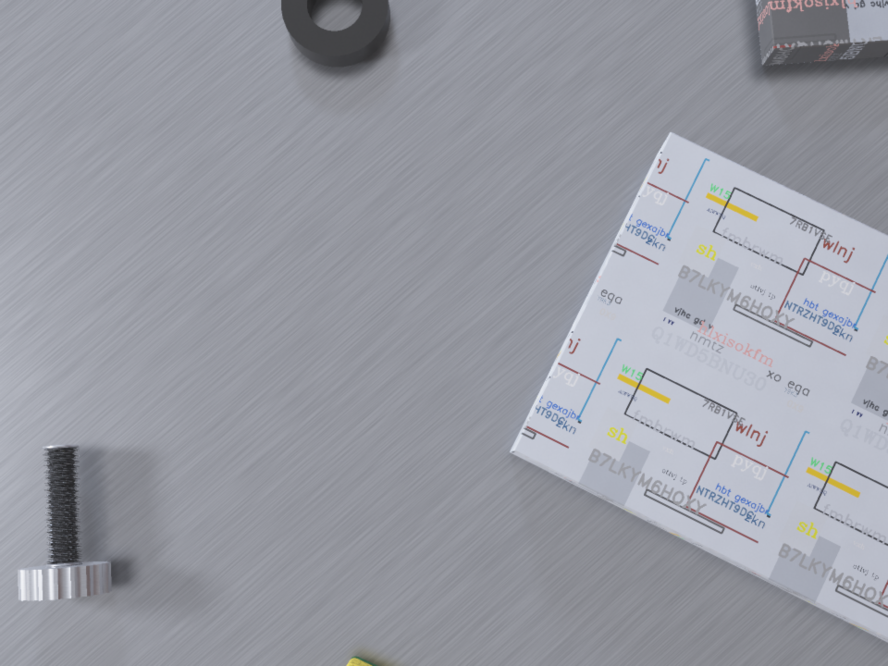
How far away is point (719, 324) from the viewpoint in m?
0.631

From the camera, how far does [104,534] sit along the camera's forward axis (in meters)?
0.674

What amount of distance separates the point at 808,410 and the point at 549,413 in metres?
0.135

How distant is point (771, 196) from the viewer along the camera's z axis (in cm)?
63.8

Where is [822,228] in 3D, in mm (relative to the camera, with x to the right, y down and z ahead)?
(201, -56, 636)

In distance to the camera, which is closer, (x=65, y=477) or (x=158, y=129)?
(x=65, y=477)

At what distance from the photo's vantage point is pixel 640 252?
63.6 cm

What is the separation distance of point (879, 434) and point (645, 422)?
0.398 ft

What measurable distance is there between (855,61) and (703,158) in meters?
0.132

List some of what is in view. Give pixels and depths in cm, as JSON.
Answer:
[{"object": "bolt", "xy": [64, 536], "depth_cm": 64.5}]

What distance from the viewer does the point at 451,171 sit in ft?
2.278

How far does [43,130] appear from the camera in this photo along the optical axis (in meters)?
0.702

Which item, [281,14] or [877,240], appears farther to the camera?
[281,14]

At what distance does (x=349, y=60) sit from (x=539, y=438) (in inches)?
9.74

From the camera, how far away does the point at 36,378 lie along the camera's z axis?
0.685 meters

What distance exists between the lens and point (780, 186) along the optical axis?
2.095 ft

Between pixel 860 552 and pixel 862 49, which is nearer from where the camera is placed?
pixel 860 552

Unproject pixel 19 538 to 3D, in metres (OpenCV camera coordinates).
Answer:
(-0.239, 0.116, 0.675)
